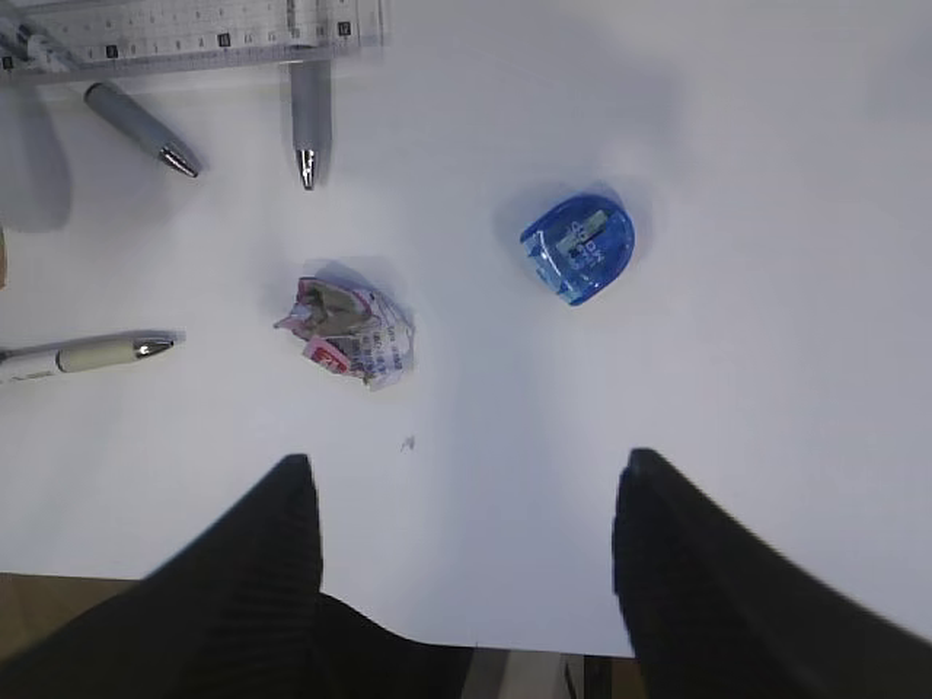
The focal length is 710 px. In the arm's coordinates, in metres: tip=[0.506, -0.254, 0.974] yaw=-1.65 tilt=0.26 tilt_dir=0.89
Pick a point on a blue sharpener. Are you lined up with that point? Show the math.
Blue sharpener: pixel (581, 245)
Going straight down, the gripper lands at: (544, 272)
Gap right in the image ~ 0.014 m
Gap up in the image ~ 0.011 m
Image right, in the arm's axes = (cos(yaw), sin(yaw)) = (cos(-1.65), sin(-1.65)) = (-0.079, -0.997)
Image up, in the arm's axes = (-sin(yaw), cos(yaw)) = (0.997, -0.079)
Move = gap right * image right + gap up * image up = 0.014 * (-0.079, -0.997) + 0.011 * (0.997, -0.079) = (0.010, -0.015) m
Goal = tip + move = (0.506, -0.254) + (0.010, -0.015) = (0.516, -0.269) m
Length of the move = sqrt(0.010**2 + (-0.015)**2) = 0.018 m
Lined up (within 0.02 m)? 0.018 < 0.02, so yes
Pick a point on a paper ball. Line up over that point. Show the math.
Paper ball: pixel (347, 329)
Going straight down, the gripper lands at: (544, 272)
Gap right in the image ~ -0.078 m
Gap up in the image ~ -0.025 m
Image right, in the arm's axes = (cos(yaw), sin(yaw)) = (cos(-1.65), sin(-1.65)) = (-0.079, -0.997)
Image up, in the arm's axes = (-sin(yaw), cos(yaw)) = (0.997, -0.079)
Move = gap right * image right + gap up * image up = -0.078 * (-0.079, -0.997) + (-0.025) * (0.997, -0.079) = (-0.019, 0.080) m
Goal = tip + move = (0.506, -0.254) + (-0.019, 0.080) = (0.487, -0.174) m
Length of the move = sqrt((-0.019)**2 + 0.080**2) = 0.082 m
Already lined up (within 0.02 m)? 0.082 >= 0.02, so no
